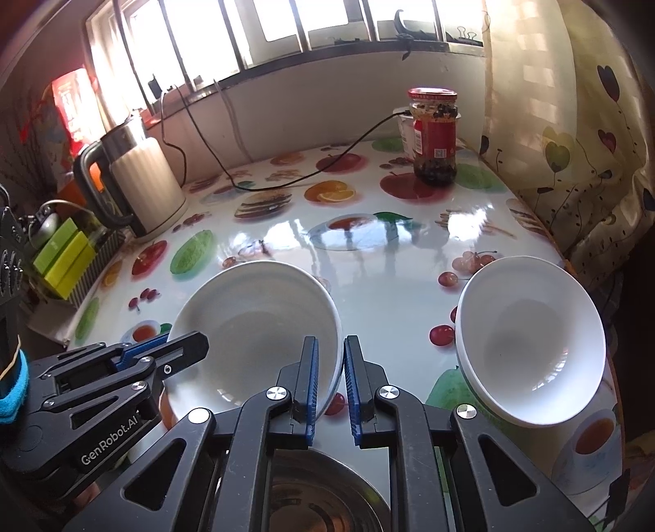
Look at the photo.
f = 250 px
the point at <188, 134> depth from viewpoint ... 18.7 inches
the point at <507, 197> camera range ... 10.6 inches
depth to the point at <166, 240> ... 15.0 inches
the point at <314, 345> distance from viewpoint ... 4.4 inches
